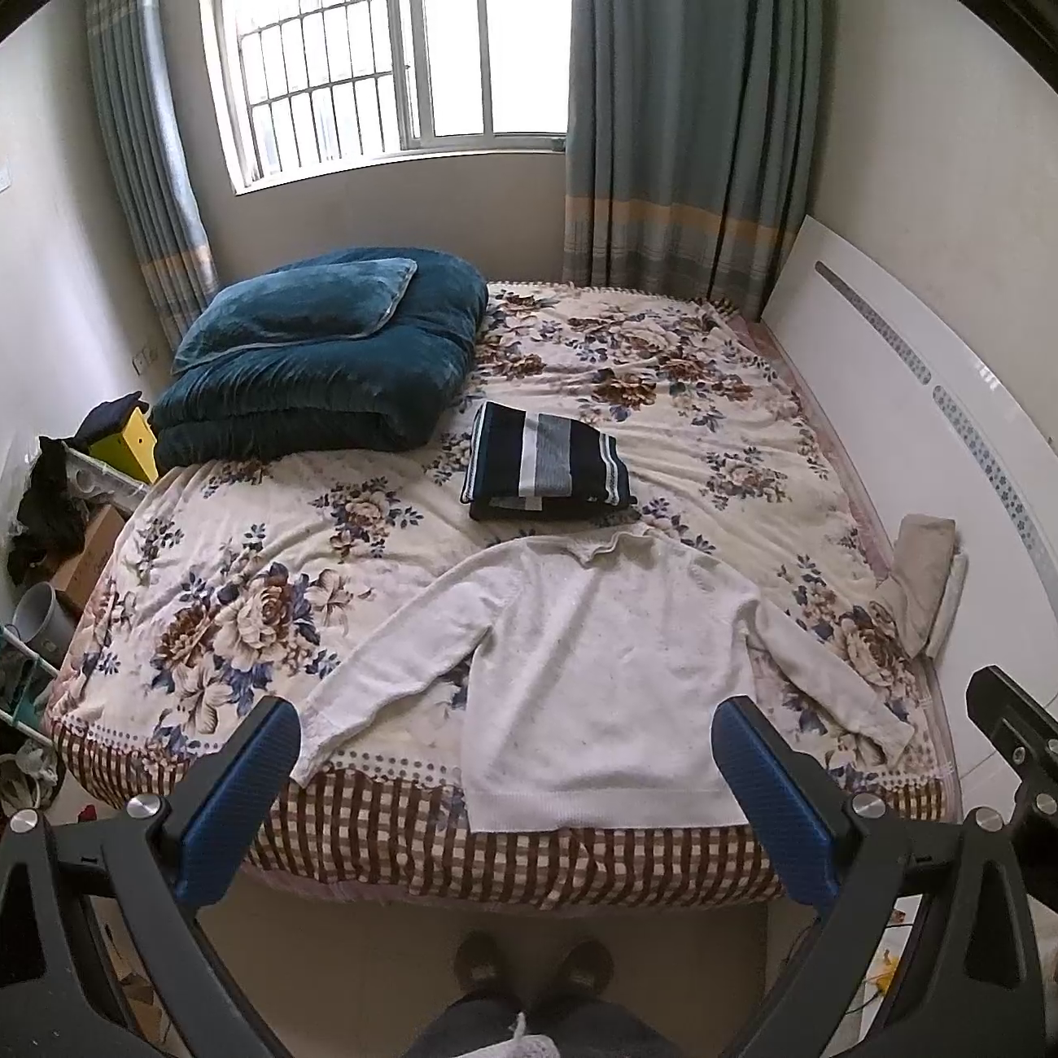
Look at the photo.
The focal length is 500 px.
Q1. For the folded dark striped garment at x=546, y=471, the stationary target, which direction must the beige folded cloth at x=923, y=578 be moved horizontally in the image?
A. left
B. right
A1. A.

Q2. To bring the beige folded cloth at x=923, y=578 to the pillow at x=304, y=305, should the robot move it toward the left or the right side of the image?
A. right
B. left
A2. B.

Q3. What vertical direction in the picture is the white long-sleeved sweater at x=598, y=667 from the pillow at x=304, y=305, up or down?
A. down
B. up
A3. A.

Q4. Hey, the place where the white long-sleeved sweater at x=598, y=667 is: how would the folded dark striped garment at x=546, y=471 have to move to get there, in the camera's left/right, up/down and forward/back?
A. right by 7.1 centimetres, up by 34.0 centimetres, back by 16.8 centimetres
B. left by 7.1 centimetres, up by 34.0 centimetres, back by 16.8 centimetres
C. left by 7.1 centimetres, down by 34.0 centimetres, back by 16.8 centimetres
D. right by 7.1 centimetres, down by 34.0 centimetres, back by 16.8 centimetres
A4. D.

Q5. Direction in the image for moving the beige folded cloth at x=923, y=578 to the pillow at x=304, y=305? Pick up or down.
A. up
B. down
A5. A.

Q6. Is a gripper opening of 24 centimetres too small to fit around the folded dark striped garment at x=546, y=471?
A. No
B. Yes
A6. B.

